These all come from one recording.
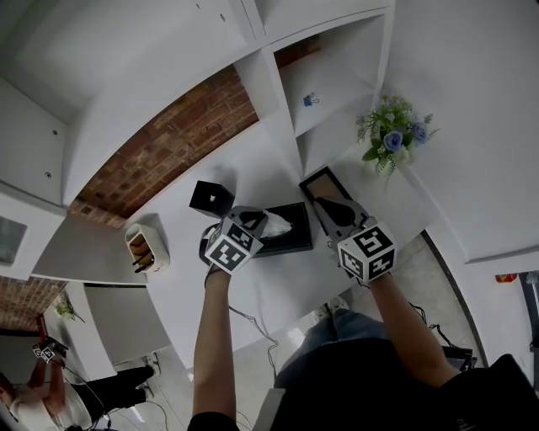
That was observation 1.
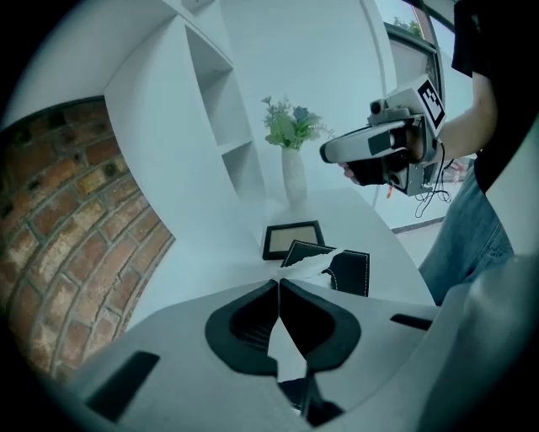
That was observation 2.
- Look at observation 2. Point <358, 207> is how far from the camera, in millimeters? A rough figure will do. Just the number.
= 371
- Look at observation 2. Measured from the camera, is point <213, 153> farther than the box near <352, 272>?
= yep
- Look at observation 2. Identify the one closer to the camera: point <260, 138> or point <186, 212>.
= point <186, 212>
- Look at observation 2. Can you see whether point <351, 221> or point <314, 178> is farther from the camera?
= point <314, 178>
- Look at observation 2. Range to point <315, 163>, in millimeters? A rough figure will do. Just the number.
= 487
